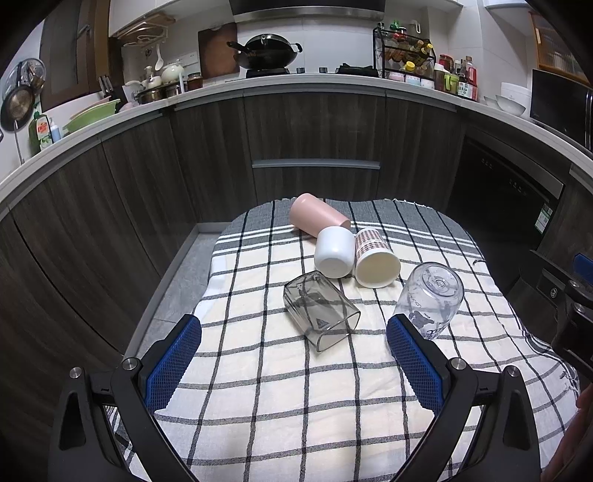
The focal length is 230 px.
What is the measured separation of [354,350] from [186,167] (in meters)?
1.125

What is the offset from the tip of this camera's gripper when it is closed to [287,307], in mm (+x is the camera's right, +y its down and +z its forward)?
(-8, 43, 178)

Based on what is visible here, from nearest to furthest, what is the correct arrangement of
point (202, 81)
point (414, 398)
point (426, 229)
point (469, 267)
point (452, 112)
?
point (414, 398) → point (469, 267) → point (426, 229) → point (452, 112) → point (202, 81)

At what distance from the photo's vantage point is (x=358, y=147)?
892 millimetres

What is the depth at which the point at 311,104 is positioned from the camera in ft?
2.583

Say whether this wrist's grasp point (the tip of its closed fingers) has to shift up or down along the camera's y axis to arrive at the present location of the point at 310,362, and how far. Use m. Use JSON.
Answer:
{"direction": "down", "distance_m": 0.107}

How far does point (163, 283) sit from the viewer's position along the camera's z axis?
921mm

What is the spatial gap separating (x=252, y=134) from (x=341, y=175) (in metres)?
0.448

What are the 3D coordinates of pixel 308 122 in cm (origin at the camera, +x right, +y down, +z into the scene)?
(6.5, -54.5, 84.2)

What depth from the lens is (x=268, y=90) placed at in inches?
29.71

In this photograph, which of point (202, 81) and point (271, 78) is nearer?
point (271, 78)

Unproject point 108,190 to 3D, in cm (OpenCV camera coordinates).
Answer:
(-62.0, -20.4, 55.1)

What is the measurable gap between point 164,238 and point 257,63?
969 millimetres

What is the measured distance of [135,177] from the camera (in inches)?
26.98

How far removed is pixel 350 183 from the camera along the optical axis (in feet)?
3.326

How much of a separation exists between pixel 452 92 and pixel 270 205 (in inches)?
43.22

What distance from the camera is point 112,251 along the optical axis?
595mm

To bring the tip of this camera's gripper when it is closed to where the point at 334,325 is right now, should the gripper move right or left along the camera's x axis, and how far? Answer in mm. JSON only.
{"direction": "right", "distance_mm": 47}

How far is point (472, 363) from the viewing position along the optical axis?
222mm

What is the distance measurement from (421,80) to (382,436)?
1.426 meters

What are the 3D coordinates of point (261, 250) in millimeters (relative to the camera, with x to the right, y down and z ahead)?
(-62, -2, 434)

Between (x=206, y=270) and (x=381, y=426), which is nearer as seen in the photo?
(x=381, y=426)

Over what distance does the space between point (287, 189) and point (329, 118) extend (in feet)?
1.317

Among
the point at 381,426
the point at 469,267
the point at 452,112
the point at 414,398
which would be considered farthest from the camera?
the point at 452,112

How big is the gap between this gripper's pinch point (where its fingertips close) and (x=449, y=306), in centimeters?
16.4

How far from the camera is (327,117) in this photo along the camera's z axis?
2.692ft

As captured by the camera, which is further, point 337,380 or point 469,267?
point 469,267
